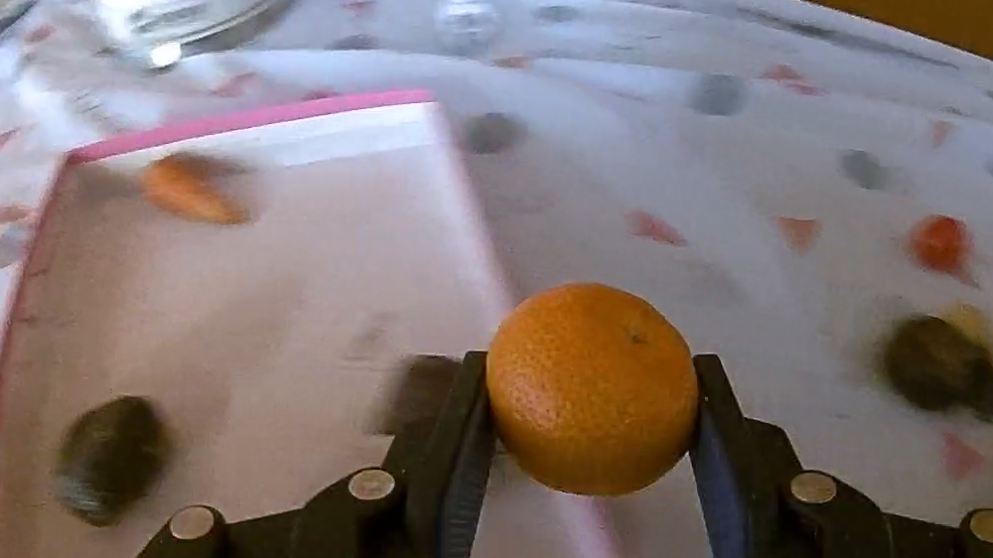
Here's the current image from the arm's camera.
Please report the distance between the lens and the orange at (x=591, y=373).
around 3.8 in

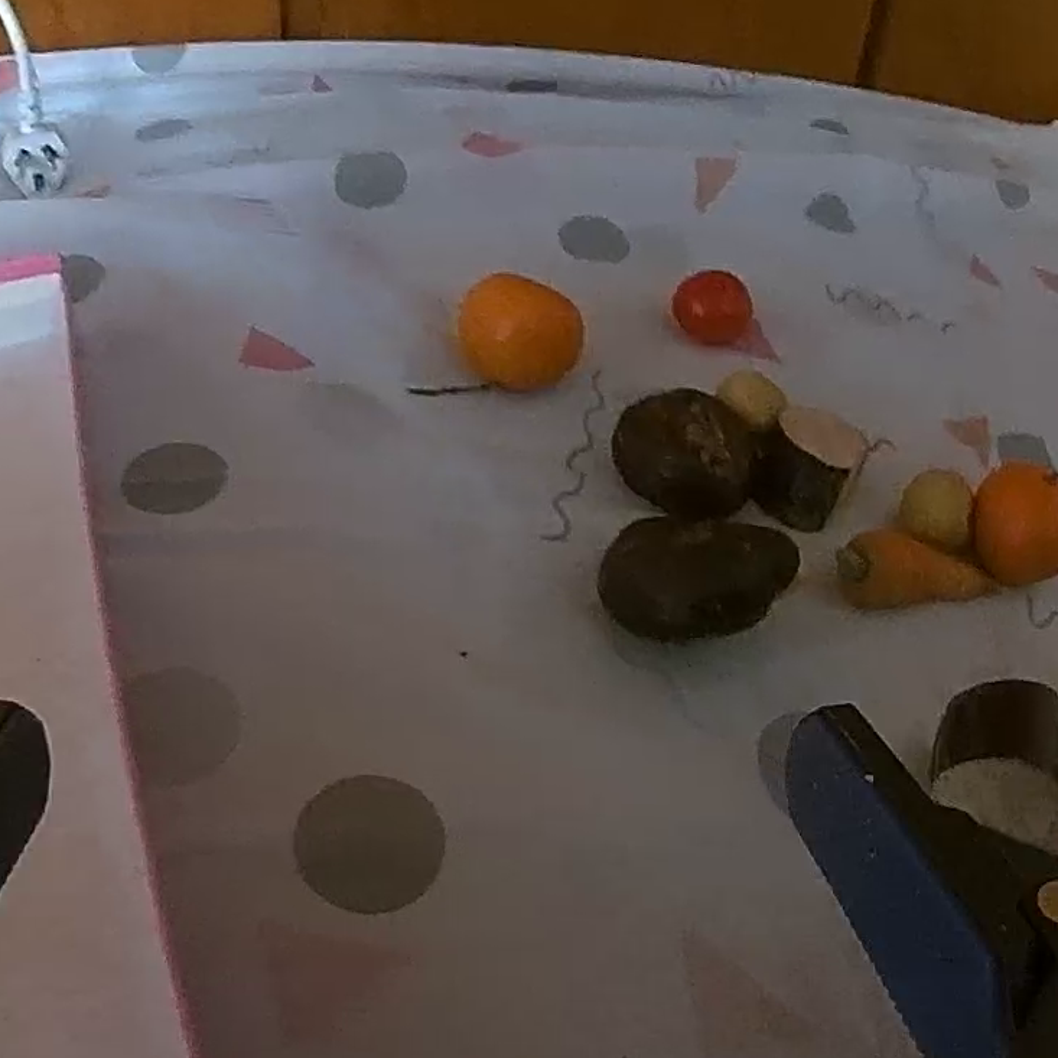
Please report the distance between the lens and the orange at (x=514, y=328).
around 10.7 in

